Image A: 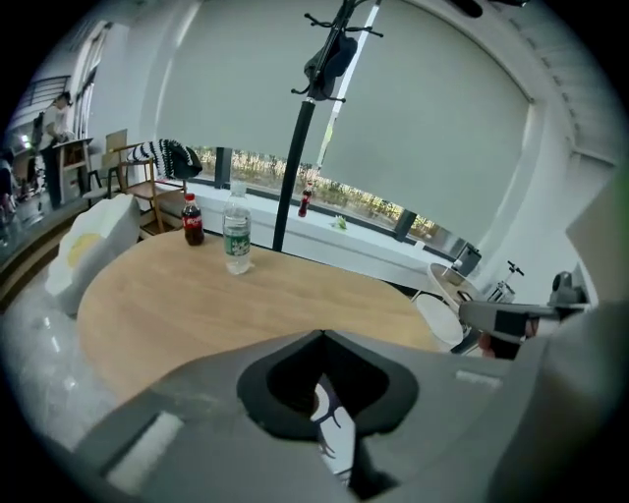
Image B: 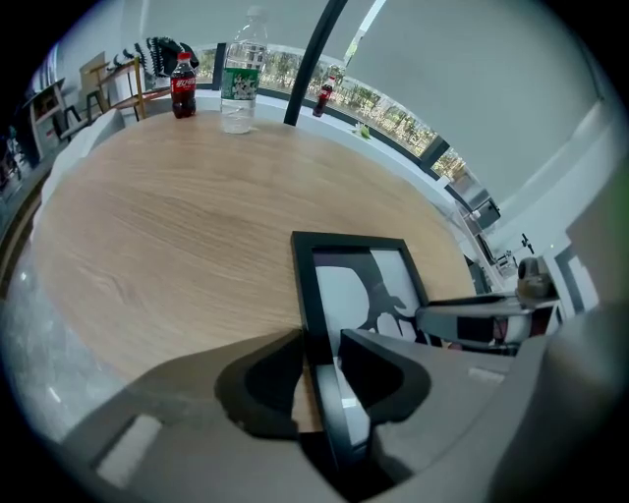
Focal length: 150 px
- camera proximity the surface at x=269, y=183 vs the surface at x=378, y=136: The surface at x=269, y=183.
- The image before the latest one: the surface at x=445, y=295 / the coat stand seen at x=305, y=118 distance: 986mm.
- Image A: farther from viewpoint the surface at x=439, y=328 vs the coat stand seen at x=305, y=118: The surface at x=439, y=328.
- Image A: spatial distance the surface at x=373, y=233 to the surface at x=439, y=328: 833mm.
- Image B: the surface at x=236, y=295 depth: 101mm.
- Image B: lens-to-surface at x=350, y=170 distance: 260mm.
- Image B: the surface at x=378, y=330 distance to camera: 121mm.
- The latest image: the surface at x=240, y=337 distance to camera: 89mm.
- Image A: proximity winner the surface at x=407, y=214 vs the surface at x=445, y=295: The surface at x=445, y=295.
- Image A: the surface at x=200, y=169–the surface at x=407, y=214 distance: 1559mm.
